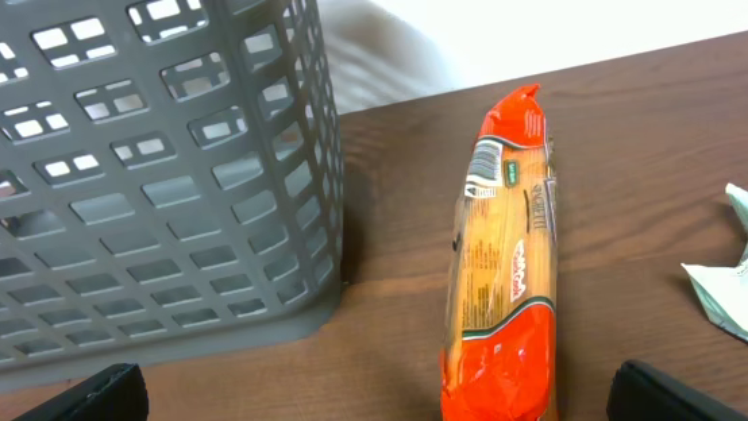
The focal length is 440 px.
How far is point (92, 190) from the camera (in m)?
0.196
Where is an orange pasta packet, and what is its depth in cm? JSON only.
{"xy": [498, 410], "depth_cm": 16.6}
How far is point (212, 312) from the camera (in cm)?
26.7
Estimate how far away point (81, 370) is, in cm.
30.9
